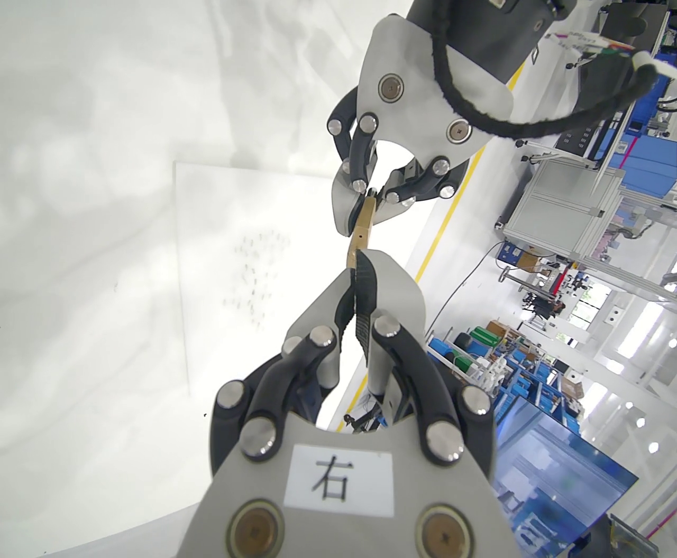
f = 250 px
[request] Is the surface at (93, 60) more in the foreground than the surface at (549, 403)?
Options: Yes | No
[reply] Yes
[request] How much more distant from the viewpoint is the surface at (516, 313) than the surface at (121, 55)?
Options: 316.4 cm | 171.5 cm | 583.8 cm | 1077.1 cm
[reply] 583.8 cm
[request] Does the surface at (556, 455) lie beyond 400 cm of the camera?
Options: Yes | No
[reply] No
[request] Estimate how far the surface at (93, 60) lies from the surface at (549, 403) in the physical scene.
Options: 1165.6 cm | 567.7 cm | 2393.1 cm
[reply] 567.7 cm
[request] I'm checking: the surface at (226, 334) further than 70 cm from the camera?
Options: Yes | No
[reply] No
